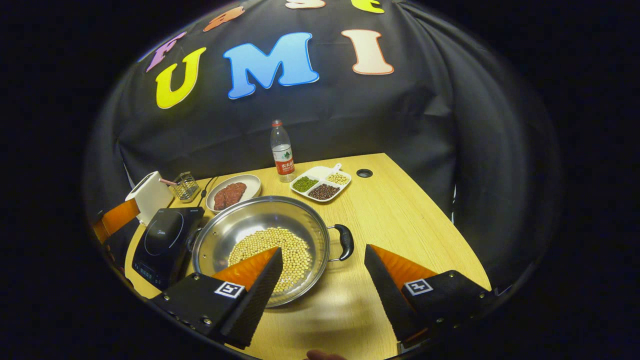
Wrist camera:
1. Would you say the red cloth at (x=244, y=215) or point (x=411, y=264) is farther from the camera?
I can't answer that: there isn't a red cloth in the photo.
2. Work out whether point (x=254, y=262) or the pot at (x=260, y=240) is the more distant one.
the pot at (x=260, y=240)
